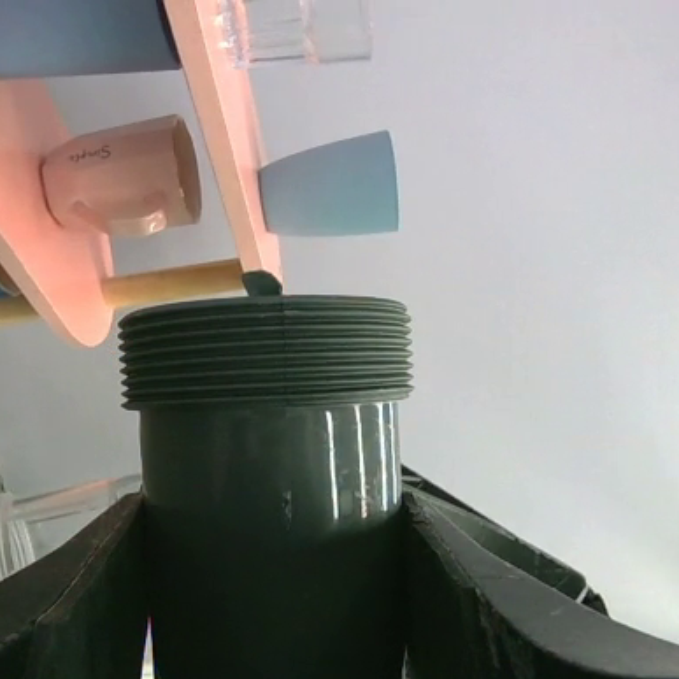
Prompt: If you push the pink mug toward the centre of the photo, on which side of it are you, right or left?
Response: left

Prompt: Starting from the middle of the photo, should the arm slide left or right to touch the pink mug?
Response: left

